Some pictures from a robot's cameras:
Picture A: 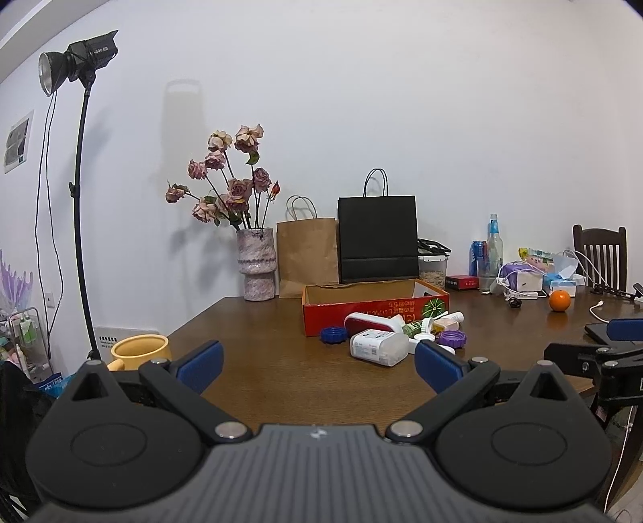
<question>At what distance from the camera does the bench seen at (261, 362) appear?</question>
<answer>50.6 cm</answer>
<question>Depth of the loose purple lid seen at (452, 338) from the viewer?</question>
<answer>50.3 cm</answer>
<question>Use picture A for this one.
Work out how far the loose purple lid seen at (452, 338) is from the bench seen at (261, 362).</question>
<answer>34.8 cm</answer>
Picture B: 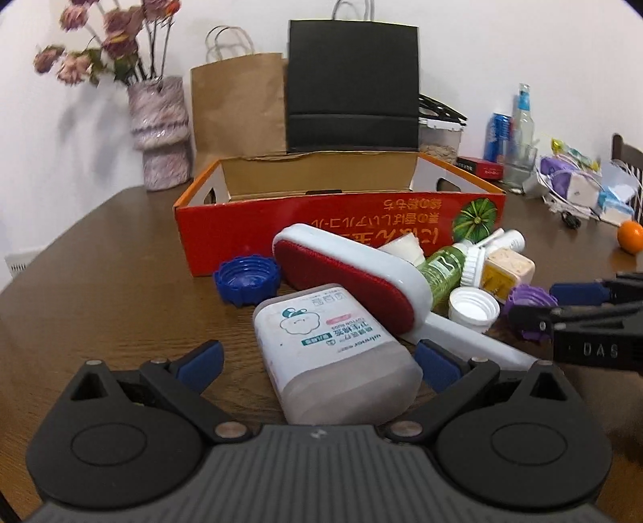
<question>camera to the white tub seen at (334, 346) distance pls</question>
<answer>13.3 cm</answer>
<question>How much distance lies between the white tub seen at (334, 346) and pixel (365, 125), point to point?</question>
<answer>50.3 cm</answer>
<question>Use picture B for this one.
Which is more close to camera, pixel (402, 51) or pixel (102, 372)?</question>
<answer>pixel (102, 372)</answer>
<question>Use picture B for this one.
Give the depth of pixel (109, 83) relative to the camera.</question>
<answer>50.1 cm</answer>
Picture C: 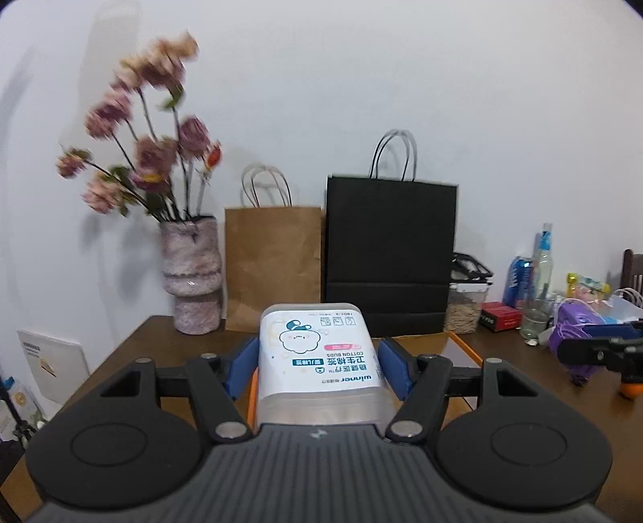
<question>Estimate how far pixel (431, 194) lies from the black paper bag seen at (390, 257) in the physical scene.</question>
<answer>14.6 cm</answer>
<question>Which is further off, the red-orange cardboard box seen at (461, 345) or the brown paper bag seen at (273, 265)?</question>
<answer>the brown paper bag</answer>
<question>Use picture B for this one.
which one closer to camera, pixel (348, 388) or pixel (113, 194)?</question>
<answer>pixel (348, 388)</answer>
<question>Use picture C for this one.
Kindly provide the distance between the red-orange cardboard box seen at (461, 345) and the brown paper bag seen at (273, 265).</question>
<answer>38.7 cm</answer>
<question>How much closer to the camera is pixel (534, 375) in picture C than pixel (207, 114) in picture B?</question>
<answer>10.5 cm</answer>
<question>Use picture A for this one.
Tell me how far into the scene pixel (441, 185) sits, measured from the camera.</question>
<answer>101.4 cm</answer>
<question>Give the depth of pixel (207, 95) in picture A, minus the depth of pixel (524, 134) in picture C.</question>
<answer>41.4 cm</answer>
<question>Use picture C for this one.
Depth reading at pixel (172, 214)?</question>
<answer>53.1 cm</answer>
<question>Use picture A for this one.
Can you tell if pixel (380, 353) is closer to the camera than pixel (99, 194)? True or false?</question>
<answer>true</answer>
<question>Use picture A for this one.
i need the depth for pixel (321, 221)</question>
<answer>99.9 cm</answer>
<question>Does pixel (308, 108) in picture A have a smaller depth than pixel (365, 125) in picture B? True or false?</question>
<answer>false</answer>
